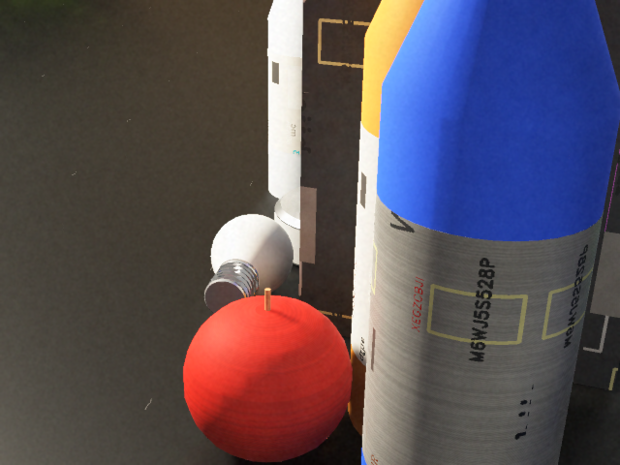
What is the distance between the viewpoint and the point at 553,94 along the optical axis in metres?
0.238

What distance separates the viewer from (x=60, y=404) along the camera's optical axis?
0.420m

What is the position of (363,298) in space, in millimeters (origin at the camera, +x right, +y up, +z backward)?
(24, -30, -375)

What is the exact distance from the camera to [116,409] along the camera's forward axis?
0.418 metres

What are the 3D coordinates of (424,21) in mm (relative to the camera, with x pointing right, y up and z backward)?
(35, 64, -255)

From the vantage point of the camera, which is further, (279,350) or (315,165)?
(315,165)

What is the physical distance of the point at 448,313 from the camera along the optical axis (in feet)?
0.877

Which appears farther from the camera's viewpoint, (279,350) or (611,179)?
(611,179)

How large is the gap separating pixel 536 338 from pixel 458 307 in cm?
2.8

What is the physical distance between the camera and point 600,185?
259 millimetres

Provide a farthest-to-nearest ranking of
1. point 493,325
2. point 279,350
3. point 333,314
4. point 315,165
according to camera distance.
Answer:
point 333,314
point 315,165
point 279,350
point 493,325

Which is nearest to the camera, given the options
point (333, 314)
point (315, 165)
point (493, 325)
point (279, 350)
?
point (493, 325)

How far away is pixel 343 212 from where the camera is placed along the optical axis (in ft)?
1.475

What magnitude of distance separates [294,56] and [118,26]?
0.728m

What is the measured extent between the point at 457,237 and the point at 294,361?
0.120m

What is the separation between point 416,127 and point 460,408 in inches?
3.79

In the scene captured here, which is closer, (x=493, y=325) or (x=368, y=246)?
(x=493, y=325)

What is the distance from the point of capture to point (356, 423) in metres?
0.405

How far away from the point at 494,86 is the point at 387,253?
0.069 metres

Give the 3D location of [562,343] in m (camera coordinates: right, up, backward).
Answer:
(0.083, -0.037, -0.277)

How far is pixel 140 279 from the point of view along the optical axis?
0.541 meters

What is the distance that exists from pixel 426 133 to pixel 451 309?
57 mm

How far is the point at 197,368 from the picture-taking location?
0.361 meters
